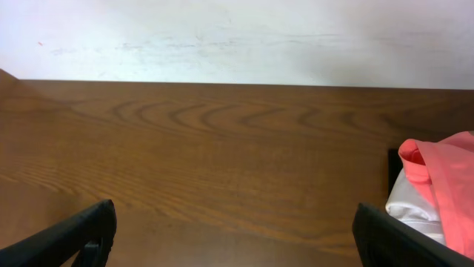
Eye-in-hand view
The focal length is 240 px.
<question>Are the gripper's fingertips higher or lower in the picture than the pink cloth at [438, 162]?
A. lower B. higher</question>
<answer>A</answer>
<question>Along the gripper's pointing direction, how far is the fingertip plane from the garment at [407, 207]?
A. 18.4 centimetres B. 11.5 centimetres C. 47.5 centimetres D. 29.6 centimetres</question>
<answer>A</answer>
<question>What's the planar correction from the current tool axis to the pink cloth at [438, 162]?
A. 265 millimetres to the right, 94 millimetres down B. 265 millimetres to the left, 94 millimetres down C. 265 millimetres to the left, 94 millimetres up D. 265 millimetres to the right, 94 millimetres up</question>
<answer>A</answer>
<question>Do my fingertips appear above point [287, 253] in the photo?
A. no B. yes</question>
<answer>B</answer>
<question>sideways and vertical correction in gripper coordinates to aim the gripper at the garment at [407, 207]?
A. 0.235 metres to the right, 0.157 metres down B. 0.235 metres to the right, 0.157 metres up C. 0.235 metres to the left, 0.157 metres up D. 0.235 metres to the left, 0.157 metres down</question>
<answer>A</answer>
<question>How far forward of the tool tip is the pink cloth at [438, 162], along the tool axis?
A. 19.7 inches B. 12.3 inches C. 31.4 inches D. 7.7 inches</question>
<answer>D</answer>
